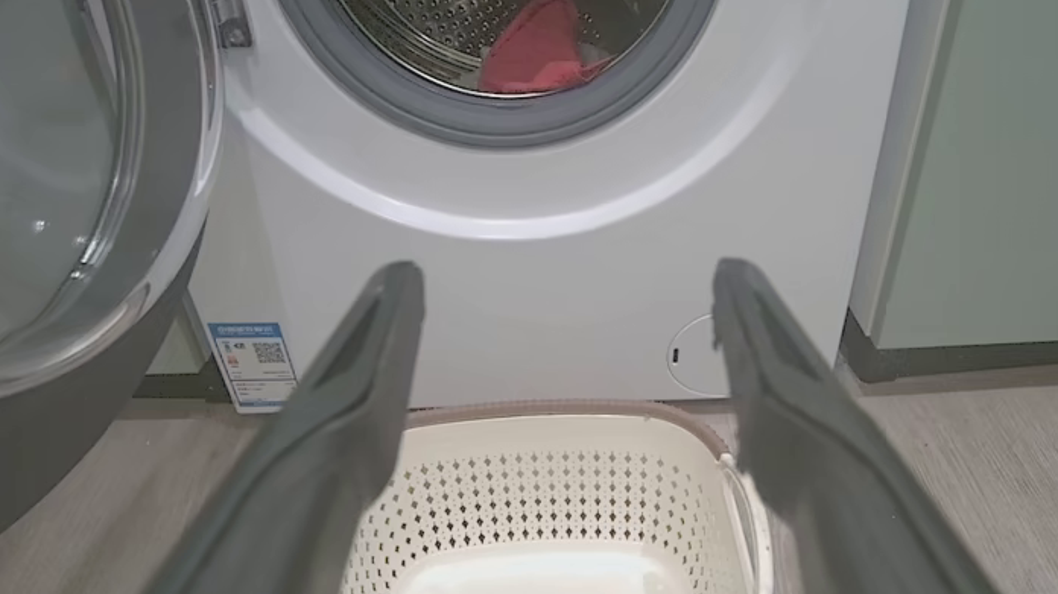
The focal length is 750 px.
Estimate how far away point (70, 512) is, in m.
0.699
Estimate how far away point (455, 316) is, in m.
0.690
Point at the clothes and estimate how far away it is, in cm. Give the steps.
Position in the image: (534, 49)
Endpoints: (488, 55), (577, 36)
Apparent size = sqrt((577 - 488)^2 + (55 - 36)^2) = 91 px
Real size: about 9.3 cm
Distance from the camera = focal length * real size / apparent size = 750 * 9.3 / 91 = 76.6 cm
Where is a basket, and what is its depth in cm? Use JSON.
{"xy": [549, 489], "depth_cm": 61.7}
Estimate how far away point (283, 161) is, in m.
0.601
